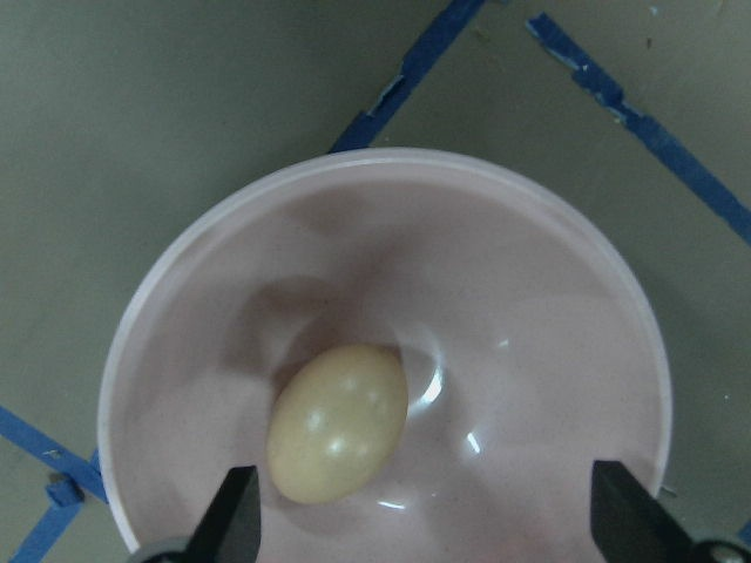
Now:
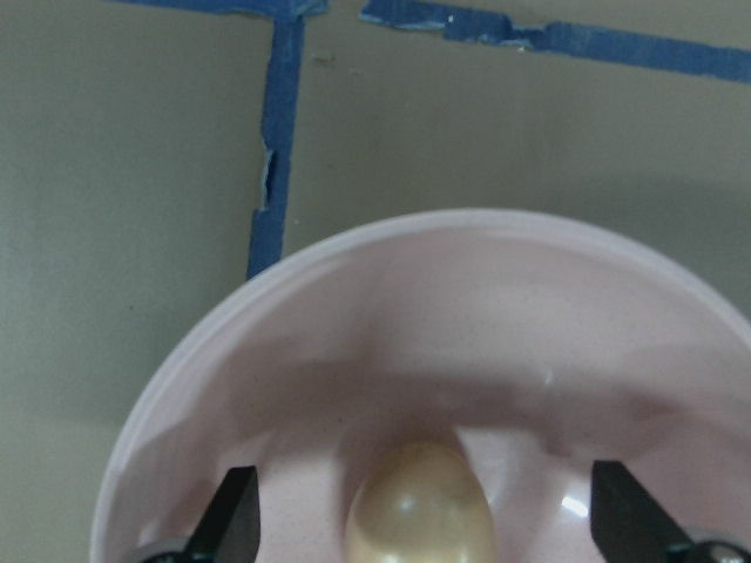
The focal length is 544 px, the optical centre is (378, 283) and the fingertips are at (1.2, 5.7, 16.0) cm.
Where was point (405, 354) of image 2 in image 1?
[407, 275]
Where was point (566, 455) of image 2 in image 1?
[485, 405]
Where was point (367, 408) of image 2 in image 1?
[351, 304]
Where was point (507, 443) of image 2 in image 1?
[446, 375]
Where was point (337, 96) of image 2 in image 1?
[474, 69]
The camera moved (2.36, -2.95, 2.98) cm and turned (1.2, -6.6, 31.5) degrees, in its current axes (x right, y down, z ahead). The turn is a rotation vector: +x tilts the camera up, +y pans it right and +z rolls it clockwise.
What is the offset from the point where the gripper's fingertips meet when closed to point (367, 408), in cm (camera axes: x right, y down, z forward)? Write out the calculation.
In image 1: (351, 304)
Lens distortion: small
Without the rotation = (351, 304) rotated by (-1.2, 6.6, -31.5) degrees = (429, 309)
Disparity in y = 309 - 408 = -99 px
Pixels from centre = 309 - 283 = 26 px
Depth = (focal length * move down - pixels from centre * move ahead) / disparity = (544 * (-2.95) - 26 * 2.98) / (-99) = (-1604.8 - 77.48) / (-99) = -1682.28 / (-99) = 17.0 cm
Right of the camera = (x - centre x) * depth / focal length = (367 - 378) * 17.0 / 544 = -0.3 cm
Down from the camera = (y - centre y) * depth / focal length = (408 - 283) * 17.0 / 544 = 3.9 cm
Offset = (right, down, depth) - fingertips = (-0.3, 3.9, 17.0) - (1.2, 5.7, 16.0) = (-1.5, -1.8, 1.0) cm
Between the fingers? maybe
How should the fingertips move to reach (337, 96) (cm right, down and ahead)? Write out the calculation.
In image 1: (474, 69)
Lens distortion: small
Without the rotation = (474, 69) rotated by (-1.2, 6.6, -31.5) degrees = (411, 43)
Disparity in x = 411 - 337 = 74 px
Pixels from centre = 411 - 378 = 33 px
Depth = (focal length * move right - pixels from centre * move ahead) / disparity = (544 * 2.36 - 33 * 2.98) / 74 = (1283.84 - 98.34) / 74 = 1185.5 / 74 = 16.0 cm
Right of the camera = (x - centre x) * depth / focal length = (337 - 378) * 16.0 / 544 = -1.2 cm
Down from the camera = (y - centre y) * depth / focal length = (96 - 283) * 16.0 / 544 = -5.5 cm
Offset = (right, down, depth) - fingertips = (-1.2, -5.5, 16.0) - (1.2, 5.7, 16.0) = (-2.4, -11.2, 0.0) cm
Between the fingers? no
